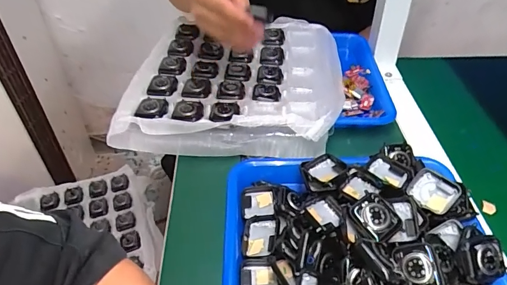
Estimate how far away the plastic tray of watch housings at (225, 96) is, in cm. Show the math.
Edges: (121, 97), (345, 100)
True size: about 34.2 cm
Size in pixels = sqrt((345 - 121)^2 + (100 - 97)^2) = 224 px
Focal length: about 390 px
Depth = focal length * true size / size in pixels = 390 * 34.2 / 224 = 59.5 cm
